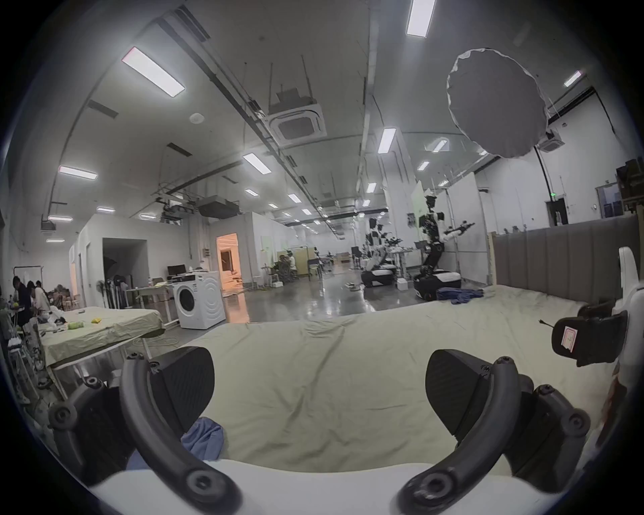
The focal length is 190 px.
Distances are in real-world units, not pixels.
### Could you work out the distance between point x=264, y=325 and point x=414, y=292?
2.80 m.

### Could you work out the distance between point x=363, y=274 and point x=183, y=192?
7.41 m.

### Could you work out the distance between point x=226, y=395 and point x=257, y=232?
7.47 m.

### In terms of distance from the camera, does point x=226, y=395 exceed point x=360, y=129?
No.

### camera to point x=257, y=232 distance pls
7.35 m.

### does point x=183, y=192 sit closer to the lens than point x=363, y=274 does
No.

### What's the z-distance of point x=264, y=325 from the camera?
1.10 m.

